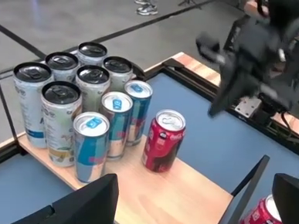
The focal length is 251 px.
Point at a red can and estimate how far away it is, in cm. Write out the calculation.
Pixel: (165, 140)
Edge pixels: (147, 136), (179, 145)
Apparent span = √((179 − 147)² + (145 − 136)²) = 33 px
True span ≈ 6.2 cm
Distance from the camera = focal length × true span ÷ apparent span = 251 × 6.2 ÷ 33 = 47.2 cm
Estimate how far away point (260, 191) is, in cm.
61.7
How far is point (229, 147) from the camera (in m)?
0.705
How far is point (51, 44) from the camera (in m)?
2.333
